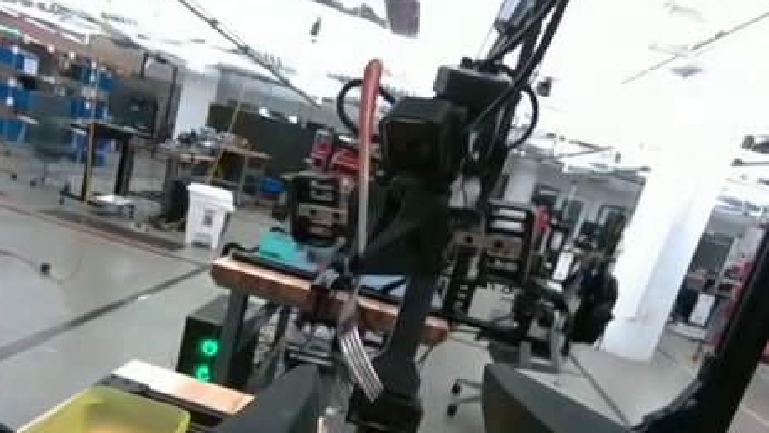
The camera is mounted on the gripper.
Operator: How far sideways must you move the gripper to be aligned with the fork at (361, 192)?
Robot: left: 7 mm
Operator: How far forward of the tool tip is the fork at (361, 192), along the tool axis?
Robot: 284 mm
